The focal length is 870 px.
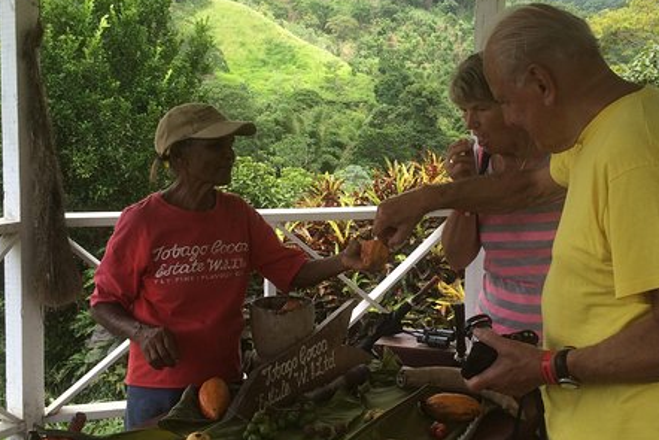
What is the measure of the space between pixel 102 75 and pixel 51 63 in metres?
0.48

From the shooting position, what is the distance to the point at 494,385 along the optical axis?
1549 millimetres

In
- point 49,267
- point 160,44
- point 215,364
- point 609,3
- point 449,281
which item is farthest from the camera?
point 609,3

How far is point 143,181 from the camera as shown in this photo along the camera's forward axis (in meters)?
8.57

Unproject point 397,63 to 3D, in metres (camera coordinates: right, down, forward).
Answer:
(0.99, -2.27, 12.48)

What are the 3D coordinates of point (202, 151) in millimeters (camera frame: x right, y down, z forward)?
(-345, -187, 2373)

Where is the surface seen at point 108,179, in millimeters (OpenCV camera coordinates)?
(-2123, -390, 8461)

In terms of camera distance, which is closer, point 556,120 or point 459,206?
point 556,120

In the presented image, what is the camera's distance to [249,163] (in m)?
10.4

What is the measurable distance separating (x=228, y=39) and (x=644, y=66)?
6.17m

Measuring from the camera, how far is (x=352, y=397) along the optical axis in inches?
80.3

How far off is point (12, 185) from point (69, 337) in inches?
202

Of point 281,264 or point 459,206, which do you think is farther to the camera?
point 281,264

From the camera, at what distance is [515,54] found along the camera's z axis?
139cm

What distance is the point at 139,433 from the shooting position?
5.63 ft

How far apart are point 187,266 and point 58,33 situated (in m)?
7.19

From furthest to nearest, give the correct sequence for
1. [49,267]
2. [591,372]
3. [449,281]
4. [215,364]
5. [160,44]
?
[160,44]
[449,281]
[49,267]
[215,364]
[591,372]

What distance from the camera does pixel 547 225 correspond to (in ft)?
7.37

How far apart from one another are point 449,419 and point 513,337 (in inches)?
9.3

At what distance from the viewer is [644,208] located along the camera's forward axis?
1266mm

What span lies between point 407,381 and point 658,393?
0.82 metres

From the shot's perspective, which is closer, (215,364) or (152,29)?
(215,364)

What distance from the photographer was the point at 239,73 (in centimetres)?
1220
